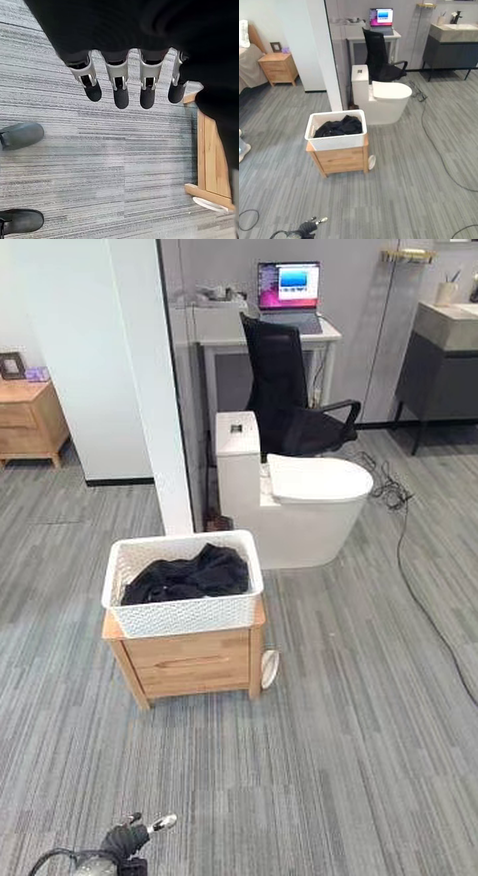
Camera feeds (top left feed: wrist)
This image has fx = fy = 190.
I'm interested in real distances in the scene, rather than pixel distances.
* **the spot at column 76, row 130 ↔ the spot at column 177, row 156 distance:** 16.5 inches
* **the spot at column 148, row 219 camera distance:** 27.2 inches
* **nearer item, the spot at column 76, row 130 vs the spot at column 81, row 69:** The spot at column 81, row 69
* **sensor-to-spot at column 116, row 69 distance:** 5.7 inches
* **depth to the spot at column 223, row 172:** 21.8 inches
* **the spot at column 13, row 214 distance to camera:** 20.7 inches
